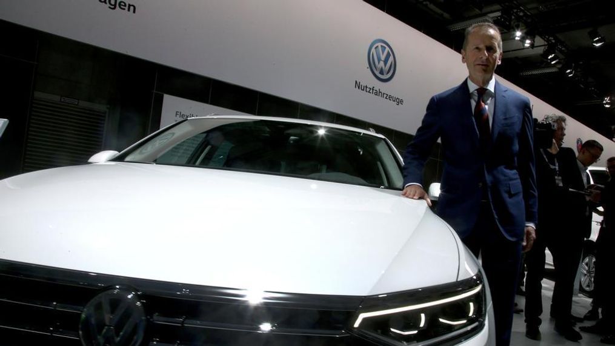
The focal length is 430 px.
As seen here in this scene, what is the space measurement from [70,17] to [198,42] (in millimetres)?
1208

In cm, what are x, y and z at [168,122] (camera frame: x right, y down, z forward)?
(-161, -58, 499)

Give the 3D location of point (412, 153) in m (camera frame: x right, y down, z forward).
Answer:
(0.43, -0.08, 1.75)

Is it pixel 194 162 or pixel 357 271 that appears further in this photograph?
pixel 194 162

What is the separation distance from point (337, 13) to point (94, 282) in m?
5.67

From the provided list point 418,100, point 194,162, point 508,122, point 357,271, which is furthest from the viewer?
point 418,100

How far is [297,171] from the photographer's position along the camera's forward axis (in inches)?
71.7

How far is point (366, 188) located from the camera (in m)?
1.57

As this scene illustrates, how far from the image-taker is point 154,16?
427 cm

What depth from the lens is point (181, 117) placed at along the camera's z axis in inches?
199

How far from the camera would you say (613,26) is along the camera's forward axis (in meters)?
9.47

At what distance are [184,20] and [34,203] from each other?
391 centimetres

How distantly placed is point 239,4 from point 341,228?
442 centimetres

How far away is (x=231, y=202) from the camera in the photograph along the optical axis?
1066 mm

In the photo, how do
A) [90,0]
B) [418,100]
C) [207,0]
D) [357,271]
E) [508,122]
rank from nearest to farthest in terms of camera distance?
1. [357,271]
2. [508,122]
3. [90,0]
4. [207,0]
5. [418,100]

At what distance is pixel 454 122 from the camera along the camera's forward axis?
1.72m

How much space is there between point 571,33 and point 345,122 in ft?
23.1

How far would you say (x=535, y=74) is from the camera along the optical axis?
500 inches

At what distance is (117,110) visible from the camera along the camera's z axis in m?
5.12

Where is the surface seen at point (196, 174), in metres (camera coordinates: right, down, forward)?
(-0.36, 0.01, 1.39)

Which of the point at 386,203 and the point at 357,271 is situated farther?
the point at 386,203

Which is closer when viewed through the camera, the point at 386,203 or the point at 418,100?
the point at 386,203

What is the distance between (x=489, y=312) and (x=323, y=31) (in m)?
5.17
